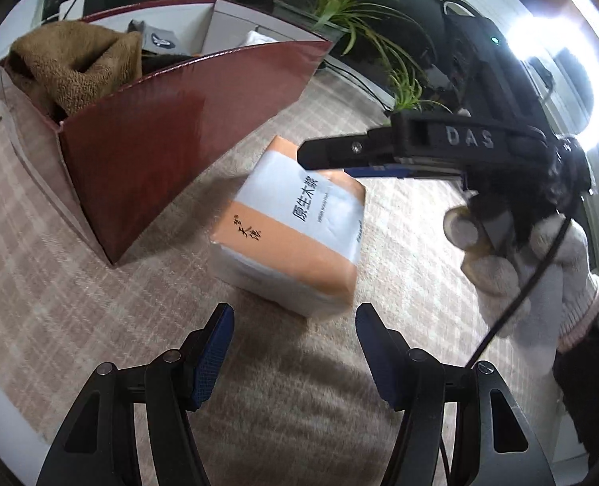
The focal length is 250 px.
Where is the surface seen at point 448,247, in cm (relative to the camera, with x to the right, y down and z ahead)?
(21.3, 0.6, 30.5)

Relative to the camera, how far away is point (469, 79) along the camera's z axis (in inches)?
3.97

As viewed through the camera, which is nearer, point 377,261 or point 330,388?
point 330,388

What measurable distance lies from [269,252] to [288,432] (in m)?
0.115

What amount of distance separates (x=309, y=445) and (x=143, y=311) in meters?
0.134

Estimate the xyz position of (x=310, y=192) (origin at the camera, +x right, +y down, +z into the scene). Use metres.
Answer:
(0.007, -0.032, 0.156)

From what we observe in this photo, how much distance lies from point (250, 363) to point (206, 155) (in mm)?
148

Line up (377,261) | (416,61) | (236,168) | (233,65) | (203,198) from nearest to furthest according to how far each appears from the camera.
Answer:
(233,65) → (203,198) → (236,168) → (377,261) → (416,61)

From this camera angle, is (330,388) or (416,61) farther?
(416,61)

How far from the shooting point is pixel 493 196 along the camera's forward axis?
4.17 inches

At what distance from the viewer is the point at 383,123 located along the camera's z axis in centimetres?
41.1

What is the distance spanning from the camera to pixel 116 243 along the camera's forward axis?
0.112 m

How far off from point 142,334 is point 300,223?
0.114 metres

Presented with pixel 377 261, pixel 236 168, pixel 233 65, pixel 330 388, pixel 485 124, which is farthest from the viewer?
pixel 377 261

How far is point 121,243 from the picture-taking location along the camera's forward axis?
0.119m

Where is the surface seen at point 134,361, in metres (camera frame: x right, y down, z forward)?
(-0.093, 0.067, 0.104)

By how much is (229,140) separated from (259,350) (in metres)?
0.166

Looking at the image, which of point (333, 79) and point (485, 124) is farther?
point (333, 79)

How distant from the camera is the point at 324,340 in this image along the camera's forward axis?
164 millimetres

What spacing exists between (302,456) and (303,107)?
0.375 meters

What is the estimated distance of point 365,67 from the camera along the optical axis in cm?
45.0

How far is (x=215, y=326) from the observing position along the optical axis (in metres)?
0.095

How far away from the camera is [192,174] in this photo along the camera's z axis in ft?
0.544
